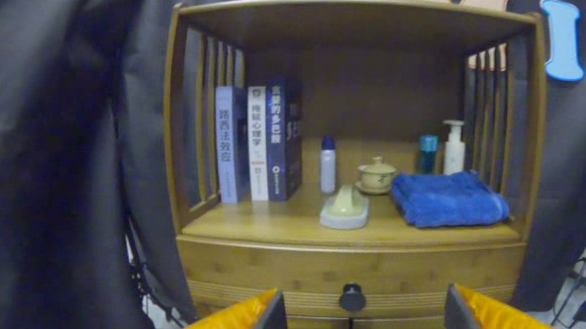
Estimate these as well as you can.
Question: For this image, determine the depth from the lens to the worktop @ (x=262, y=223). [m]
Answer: The worktop @ (x=262, y=223) lies at roughly 0.520 meters from the camera.

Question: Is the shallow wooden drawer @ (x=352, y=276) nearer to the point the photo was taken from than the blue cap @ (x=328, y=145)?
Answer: yes

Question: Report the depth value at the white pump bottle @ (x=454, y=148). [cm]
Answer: The white pump bottle @ (x=454, y=148) sits 63.4 centimeters from the camera.

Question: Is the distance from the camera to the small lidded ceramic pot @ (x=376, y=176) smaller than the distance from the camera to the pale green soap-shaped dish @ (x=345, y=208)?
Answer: no

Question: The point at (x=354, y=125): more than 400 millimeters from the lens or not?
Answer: yes

